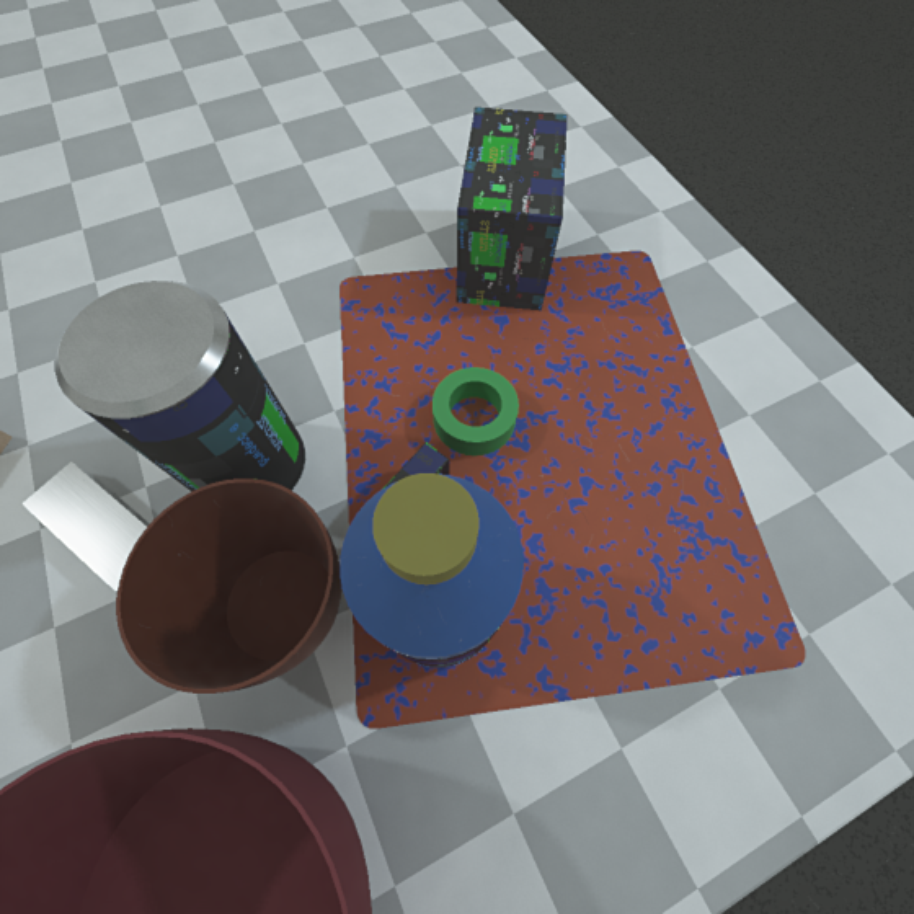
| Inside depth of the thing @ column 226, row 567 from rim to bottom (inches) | 3 |
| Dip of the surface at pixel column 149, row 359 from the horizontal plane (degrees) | 0 |
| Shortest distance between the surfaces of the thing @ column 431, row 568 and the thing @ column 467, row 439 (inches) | 2 |
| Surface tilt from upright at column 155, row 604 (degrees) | 7 |
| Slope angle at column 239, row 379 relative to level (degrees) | 90 |
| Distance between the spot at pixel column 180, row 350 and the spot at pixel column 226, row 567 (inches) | 5 |
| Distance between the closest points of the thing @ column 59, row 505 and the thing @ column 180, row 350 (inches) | 1 |
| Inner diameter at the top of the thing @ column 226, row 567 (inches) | 3 |
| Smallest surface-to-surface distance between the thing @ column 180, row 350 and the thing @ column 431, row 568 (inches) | 3 |
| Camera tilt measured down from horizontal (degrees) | 65 |
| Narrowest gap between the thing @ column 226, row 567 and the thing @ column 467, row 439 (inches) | 4 |
